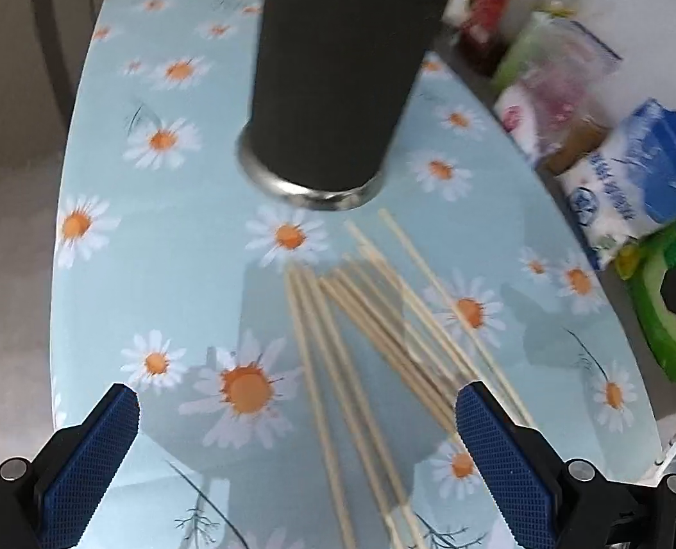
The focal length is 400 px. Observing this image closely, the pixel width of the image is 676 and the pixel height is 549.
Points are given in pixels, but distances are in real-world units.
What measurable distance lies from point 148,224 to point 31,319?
111.0 cm

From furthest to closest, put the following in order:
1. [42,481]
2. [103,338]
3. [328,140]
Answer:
[328,140] > [103,338] > [42,481]

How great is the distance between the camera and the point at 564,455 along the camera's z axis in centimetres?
22.4

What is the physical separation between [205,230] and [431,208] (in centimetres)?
17.1

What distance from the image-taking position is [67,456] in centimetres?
6.5

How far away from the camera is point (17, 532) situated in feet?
0.133

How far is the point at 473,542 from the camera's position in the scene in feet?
0.602

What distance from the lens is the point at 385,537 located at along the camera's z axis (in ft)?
0.582

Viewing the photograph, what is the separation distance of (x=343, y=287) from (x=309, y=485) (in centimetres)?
12.1

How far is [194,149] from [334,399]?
8.18 inches

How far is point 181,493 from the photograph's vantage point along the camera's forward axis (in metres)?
0.166

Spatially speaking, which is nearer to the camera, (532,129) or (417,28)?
(417,28)

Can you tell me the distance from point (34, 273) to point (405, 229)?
128.2 cm

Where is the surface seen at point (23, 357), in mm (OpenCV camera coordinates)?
(-940, 253, 898)

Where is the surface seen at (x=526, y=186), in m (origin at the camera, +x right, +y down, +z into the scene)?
(0.186, -0.085, 0.351)

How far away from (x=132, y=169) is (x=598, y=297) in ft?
1.323

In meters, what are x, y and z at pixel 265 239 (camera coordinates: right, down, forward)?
(-0.046, -0.023, 0.253)

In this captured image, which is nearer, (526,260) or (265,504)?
(265,504)

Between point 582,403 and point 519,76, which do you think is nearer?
point 582,403

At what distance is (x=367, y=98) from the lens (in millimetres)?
209

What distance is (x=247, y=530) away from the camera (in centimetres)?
16.5

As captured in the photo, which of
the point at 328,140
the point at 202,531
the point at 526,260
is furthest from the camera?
the point at 526,260

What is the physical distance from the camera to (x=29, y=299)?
3.231 ft
